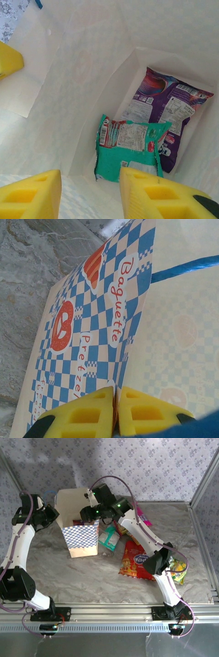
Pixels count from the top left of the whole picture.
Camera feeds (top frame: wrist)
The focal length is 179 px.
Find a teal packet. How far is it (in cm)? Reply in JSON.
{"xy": [126, 153], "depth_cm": 32.5}
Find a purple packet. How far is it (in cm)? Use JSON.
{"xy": [170, 102], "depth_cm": 31.6}
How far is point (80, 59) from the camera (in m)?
0.269
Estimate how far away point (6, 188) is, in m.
0.070
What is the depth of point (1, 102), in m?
0.184
